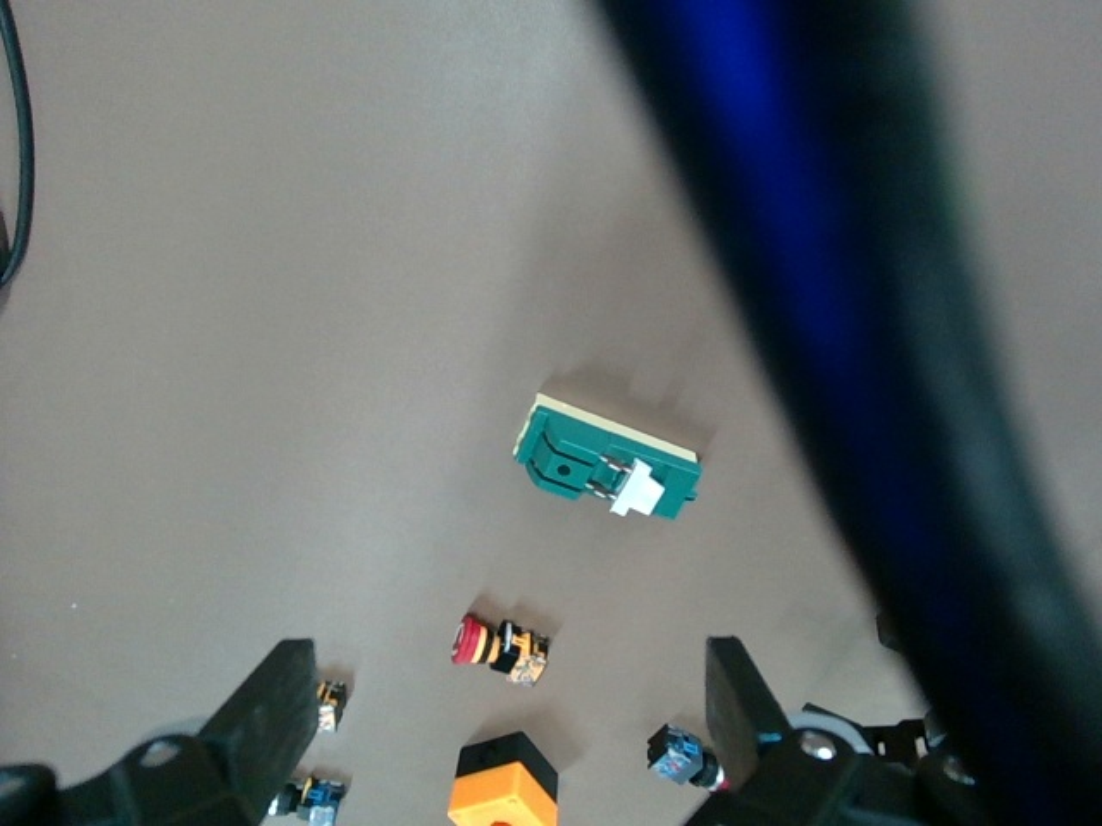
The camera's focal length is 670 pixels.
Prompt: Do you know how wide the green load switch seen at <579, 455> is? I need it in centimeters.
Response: 5.0

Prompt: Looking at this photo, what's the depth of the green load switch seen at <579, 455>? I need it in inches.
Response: 16.3

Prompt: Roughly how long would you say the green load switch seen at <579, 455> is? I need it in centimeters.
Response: 12.3

